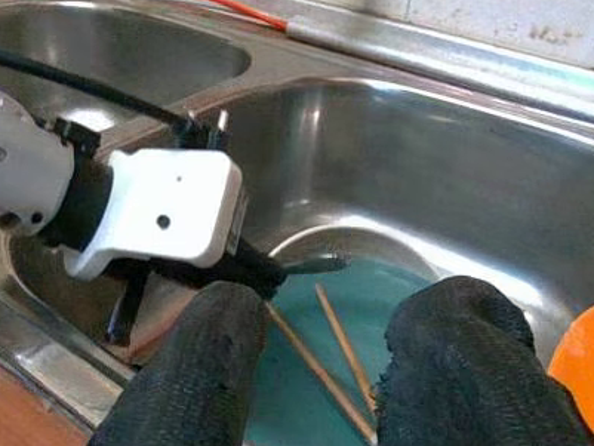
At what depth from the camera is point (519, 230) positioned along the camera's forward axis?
48.9 centimetres

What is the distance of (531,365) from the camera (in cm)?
7.3

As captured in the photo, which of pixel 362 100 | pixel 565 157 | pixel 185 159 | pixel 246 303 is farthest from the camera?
pixel 362 100

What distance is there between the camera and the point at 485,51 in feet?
1.770

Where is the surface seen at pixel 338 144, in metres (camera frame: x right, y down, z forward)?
(0.037, -0.070, 0.540)

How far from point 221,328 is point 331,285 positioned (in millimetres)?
355

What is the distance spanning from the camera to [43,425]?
0.715ft

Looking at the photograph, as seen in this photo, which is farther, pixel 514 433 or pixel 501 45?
pixel 501 45

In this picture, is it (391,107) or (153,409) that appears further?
(391,107)

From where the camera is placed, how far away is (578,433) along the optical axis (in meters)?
0.063

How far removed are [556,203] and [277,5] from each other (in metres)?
0.360

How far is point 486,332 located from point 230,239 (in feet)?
0.609

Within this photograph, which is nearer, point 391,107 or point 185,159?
point 185,159

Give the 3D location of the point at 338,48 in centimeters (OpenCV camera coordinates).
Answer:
(4.0, -17.1, 59.0)

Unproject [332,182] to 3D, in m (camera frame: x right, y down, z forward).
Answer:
(0.032, -0.036, 0.554)

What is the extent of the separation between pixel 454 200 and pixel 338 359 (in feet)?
0.641

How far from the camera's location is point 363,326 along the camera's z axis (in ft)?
1.361

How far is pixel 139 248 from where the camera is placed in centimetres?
24.6

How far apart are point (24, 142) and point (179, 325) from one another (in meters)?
0.198

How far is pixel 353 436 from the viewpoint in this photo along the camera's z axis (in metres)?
0.349

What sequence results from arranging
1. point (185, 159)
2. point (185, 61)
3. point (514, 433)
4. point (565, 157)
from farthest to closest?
point (185, 61), point (565, 157), point (185, 159), point (514, 433)

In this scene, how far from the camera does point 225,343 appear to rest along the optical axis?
80 millimetres

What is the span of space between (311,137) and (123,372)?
13.28 inches
